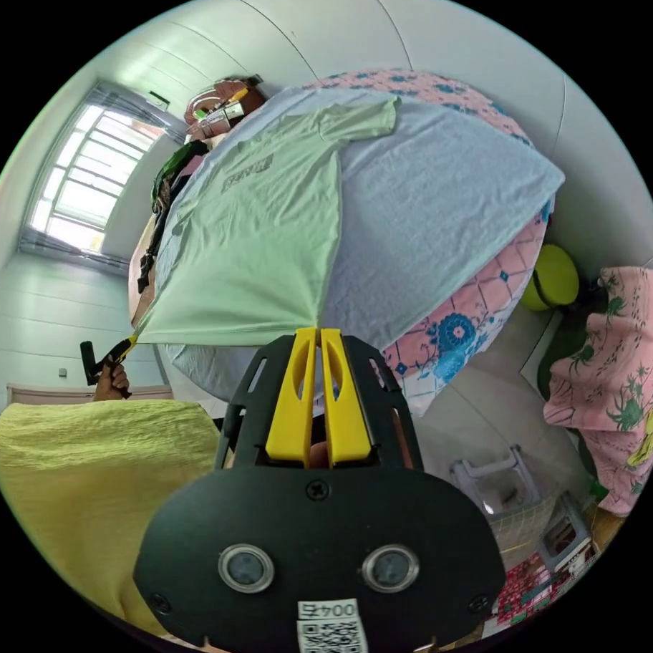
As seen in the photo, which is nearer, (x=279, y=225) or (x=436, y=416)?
(x=279, y=225)

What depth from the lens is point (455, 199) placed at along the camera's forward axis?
0.811ft

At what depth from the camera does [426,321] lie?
253 millimetres

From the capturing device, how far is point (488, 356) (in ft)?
2.874

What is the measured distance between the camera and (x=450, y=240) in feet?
0.811

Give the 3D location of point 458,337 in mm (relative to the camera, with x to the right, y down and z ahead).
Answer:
(177, 13, 233)

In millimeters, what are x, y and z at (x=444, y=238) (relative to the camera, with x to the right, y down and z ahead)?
(175, -133, 251)

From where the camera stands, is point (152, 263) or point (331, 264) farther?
point (152, 263)

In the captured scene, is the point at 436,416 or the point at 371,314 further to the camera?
the point at 436,416

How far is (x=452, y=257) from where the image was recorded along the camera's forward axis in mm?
243

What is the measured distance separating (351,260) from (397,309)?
106 millimetres

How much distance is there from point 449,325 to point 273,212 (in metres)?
0.408

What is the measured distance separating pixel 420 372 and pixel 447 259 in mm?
165

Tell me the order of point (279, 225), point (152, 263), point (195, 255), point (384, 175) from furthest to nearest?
point (152, 263)
point (195, 255)
point (279, 225)
point (384, 175)

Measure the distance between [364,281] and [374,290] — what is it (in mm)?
22

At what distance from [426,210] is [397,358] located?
0.782ft

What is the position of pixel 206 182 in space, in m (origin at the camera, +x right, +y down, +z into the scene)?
(-0.475, -0.581, 0.594)

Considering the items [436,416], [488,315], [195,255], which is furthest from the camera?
[436,416]

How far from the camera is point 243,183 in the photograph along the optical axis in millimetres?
477

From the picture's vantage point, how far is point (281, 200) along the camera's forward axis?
390 millimetres

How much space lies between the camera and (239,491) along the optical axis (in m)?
0.040

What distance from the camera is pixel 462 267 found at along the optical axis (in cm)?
23.6

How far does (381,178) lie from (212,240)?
46.6 centimetres
